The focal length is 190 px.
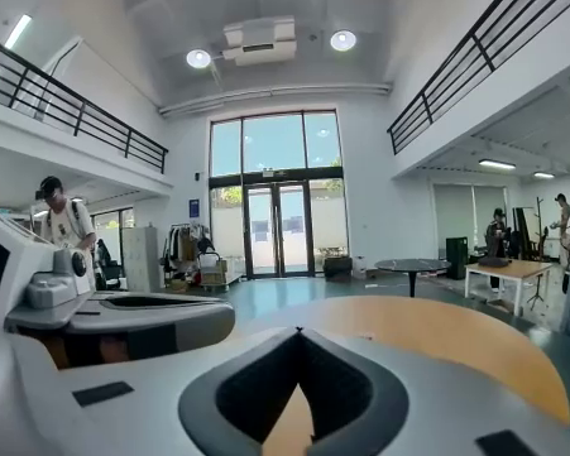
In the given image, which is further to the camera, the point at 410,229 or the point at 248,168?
the point at 248,168

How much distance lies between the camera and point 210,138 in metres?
4.504

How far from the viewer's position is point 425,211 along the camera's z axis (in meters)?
3.727

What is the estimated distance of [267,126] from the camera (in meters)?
4.429

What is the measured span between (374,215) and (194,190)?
4.186m

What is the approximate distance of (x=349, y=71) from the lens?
3.733 m

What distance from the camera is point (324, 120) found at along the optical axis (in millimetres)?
4289

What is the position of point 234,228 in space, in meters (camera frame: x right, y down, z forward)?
(-1.175, -0.003, 4.396)

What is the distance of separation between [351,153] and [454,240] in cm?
302.2

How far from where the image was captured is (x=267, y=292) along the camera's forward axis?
3.325m

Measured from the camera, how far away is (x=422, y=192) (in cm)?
375.1

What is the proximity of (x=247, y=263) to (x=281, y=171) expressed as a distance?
225.9 cm

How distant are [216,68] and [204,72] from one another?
0.673 meters

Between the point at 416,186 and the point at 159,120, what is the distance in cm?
654.8

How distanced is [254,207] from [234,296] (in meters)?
2.028

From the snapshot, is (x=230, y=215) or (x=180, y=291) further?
(x=230, y=215)

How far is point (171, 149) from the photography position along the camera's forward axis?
14.634 ft

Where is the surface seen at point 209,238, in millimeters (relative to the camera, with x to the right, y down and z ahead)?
(-1714, 220, 4200)

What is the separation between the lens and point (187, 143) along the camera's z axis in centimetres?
442.9

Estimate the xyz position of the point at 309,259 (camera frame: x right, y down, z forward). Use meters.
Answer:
(0.530, 0.706, 4.183)
